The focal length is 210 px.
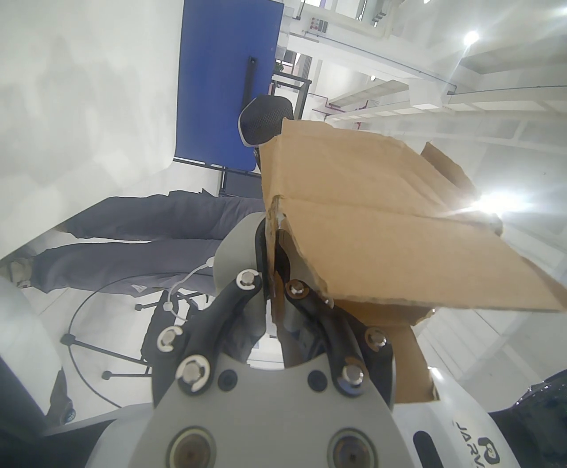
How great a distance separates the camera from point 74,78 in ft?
0.62

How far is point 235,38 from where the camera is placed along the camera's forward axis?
48.2 cm

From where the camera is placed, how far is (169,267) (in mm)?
700

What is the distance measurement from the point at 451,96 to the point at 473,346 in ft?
19.63

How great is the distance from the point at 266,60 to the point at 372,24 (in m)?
7.30

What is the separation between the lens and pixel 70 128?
0.20 m

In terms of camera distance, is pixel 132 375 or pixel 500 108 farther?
pixel 500 108

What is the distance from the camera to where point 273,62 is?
0.52 m

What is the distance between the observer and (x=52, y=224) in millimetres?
201

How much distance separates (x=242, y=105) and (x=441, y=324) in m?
6.32

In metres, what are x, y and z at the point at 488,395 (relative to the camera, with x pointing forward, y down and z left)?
(3.561, 3.061, -4.051)

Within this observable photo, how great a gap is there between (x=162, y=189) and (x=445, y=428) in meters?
2.28

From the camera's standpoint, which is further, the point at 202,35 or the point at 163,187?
the point at 163,187

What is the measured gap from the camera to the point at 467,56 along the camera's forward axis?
4293 mm

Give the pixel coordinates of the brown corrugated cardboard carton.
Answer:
(375,200)

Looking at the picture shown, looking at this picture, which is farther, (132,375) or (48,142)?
(132,375)

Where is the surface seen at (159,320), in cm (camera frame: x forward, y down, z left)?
(127.0, 52.7, 70.9)

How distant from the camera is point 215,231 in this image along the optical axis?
81.7 centimetres
